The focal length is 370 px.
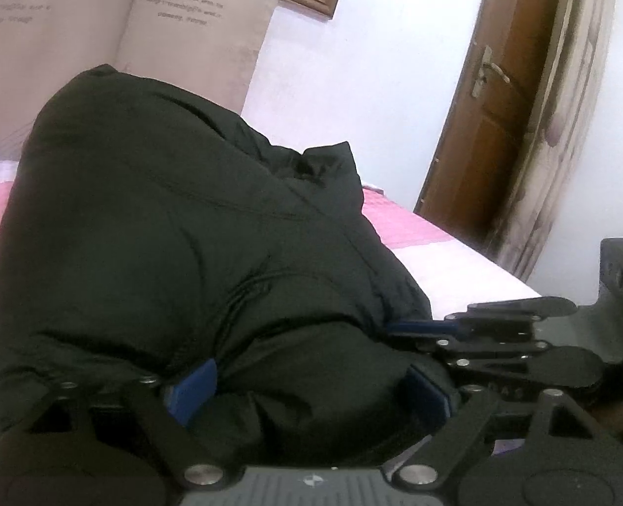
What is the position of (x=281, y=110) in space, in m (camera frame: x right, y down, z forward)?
(-0.058, -0.273, 0.667)

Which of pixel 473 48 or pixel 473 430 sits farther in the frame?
pixel 473 48

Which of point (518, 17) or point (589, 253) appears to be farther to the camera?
point (589, 253)

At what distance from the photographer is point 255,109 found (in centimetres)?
63.2

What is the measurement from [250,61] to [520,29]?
1.05 metres

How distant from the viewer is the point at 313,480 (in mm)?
57

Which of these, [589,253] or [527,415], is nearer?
[527,415]

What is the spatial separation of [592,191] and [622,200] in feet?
0.47

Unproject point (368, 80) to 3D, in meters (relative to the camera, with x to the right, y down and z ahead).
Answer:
(0.125, -0.390, 0.756)

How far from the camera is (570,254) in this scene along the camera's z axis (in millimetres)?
1234

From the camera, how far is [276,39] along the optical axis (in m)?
0.58

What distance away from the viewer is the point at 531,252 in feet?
4.07

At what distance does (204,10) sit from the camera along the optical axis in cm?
45.0

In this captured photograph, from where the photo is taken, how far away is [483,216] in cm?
130.6

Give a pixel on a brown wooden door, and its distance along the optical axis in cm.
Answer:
(488, 115), 107.4 cm

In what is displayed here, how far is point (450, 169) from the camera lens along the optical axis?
1085 millimetres

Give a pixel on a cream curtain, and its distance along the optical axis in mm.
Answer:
(188,12), 434 mm

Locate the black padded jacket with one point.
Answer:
(179,247)

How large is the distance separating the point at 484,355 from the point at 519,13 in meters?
1.34

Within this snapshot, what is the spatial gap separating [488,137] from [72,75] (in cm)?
120.4
